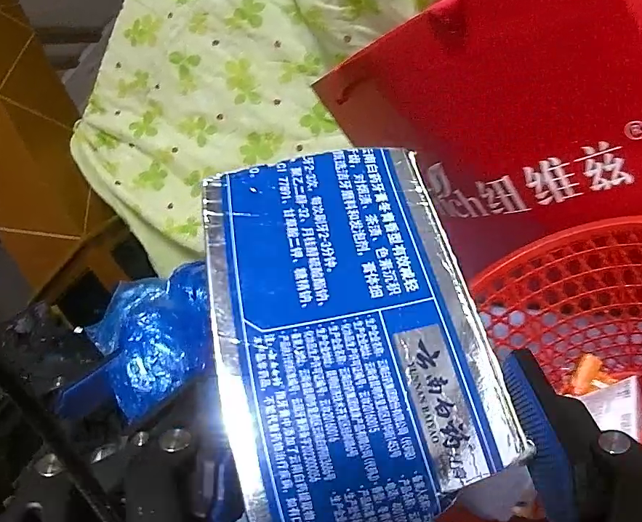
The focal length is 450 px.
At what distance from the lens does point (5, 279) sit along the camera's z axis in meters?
3.618

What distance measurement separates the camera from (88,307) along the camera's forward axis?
4.404 ft

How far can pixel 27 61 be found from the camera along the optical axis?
1.268 meters

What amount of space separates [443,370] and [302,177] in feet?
0.194

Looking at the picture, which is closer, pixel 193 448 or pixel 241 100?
pixel 193 448

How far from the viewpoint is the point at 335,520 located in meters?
0.078

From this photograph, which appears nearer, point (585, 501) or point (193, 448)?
point (585, 501)

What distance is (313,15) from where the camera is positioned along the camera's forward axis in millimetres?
871

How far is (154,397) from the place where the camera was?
0.183 meters

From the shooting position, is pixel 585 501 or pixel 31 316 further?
pixel 31 316

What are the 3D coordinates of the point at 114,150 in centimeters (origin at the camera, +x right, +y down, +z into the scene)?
(-67.7, -34.1, 130.5)

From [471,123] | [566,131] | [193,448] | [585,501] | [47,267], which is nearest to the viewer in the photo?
[585,501]

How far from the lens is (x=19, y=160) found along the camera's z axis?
1.171m

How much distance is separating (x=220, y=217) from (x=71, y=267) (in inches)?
55.30

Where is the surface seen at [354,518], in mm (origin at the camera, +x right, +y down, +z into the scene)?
(5, 51, 78)

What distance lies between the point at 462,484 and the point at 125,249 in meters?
1.455

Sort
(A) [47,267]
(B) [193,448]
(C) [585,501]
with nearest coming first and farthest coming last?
1. (C) [585,501]
2. (B) [193,448]
3. (A) [47,267]

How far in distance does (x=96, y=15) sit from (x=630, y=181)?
14.154 feet

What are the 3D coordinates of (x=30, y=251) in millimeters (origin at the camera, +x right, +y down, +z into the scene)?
(-996, -16, 1291)

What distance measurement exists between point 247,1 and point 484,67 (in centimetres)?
106.3

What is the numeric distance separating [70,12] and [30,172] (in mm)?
2724

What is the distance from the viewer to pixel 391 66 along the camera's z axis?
0.963 feet

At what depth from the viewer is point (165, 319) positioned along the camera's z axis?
0.667 feet
